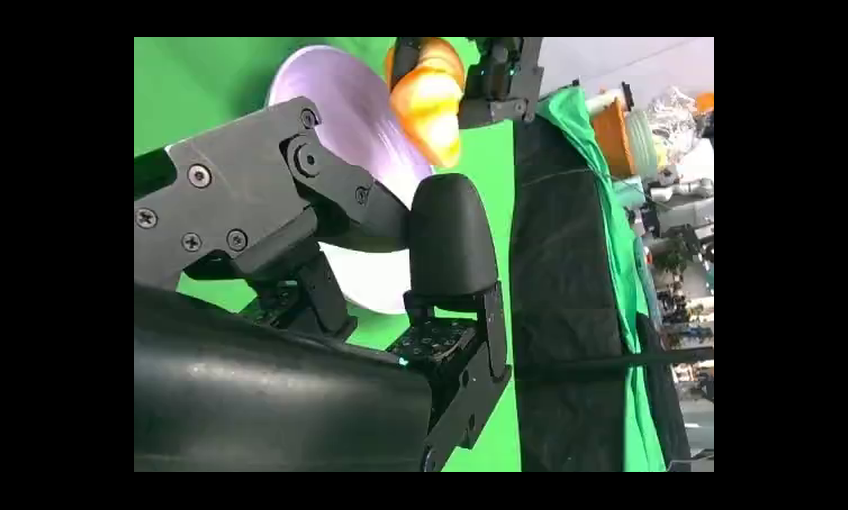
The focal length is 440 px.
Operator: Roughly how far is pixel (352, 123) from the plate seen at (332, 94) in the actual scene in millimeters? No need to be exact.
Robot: 28 millimetres
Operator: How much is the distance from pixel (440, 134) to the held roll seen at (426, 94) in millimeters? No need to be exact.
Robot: 27 millimetres
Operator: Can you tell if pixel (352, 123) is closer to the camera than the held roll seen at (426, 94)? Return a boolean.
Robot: False
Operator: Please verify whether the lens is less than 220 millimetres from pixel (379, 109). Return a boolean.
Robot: False
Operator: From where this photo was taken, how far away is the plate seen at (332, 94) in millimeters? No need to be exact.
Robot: 327 millimetres
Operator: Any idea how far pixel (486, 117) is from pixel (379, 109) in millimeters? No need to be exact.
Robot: 99 millimetres
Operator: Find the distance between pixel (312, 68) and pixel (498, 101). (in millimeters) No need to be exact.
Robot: 127 millimetres
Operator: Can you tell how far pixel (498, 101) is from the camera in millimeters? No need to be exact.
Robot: 313 millimetres
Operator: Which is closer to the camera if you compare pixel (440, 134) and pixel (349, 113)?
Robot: Pixel (440, 134)
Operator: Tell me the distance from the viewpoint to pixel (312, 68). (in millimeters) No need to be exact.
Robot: 297 millimetres
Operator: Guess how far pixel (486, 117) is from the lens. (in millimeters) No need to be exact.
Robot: 313 millimetres
